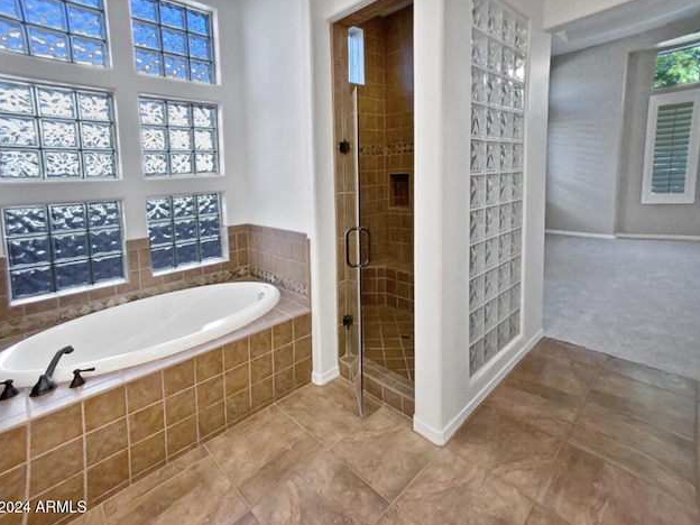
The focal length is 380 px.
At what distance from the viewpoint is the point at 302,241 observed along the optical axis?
2.63m

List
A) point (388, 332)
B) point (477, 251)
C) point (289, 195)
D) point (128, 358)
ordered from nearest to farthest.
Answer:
point (128, 358) → point (477, 251) → point (289, 195) → point (388, 332)

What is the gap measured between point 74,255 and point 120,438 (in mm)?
1405

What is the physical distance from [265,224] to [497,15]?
2075mm

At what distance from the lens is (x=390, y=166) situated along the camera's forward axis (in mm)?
3931

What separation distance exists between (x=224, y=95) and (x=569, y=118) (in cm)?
666

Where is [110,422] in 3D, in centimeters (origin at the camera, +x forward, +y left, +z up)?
(168, 105, -70)

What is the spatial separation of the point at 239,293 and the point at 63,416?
1529mm

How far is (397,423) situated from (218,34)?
306 centimetres

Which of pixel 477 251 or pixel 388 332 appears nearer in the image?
pixel 477 251

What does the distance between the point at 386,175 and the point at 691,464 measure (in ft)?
10.2

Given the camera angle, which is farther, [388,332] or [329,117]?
[388,332]

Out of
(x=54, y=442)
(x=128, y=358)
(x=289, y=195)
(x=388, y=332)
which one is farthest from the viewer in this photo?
(x=388, y=332)

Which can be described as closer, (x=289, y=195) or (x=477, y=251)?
(x=477, y=251)

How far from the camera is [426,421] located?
2019mm

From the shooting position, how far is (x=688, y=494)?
159 centimetres

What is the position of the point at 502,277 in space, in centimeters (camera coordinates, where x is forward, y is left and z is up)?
(250, -100, -10)

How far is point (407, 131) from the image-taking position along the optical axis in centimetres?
376

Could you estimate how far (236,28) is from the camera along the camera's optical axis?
119 inches

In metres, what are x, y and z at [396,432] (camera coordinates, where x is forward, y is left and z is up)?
(2.07, -0.25, -0.92)

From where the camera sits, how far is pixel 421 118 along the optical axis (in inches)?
71.2

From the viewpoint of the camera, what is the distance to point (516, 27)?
2.32 metres

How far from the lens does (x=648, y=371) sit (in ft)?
8.35
